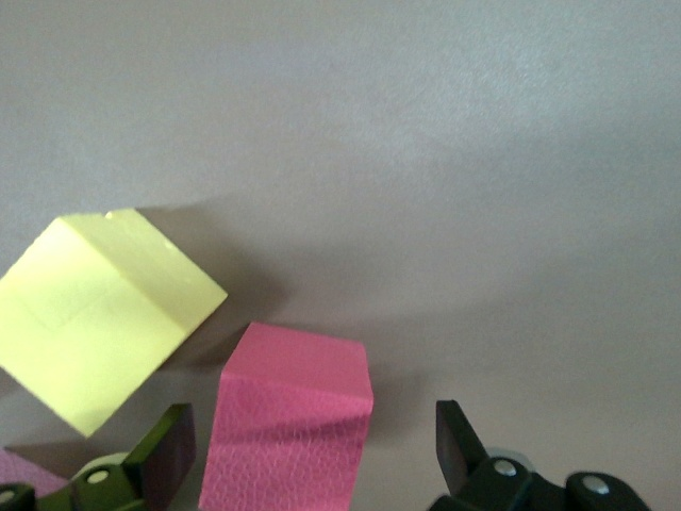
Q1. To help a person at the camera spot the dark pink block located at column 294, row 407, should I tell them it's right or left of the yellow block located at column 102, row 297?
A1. right

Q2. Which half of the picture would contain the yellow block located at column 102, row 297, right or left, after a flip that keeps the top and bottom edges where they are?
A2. right

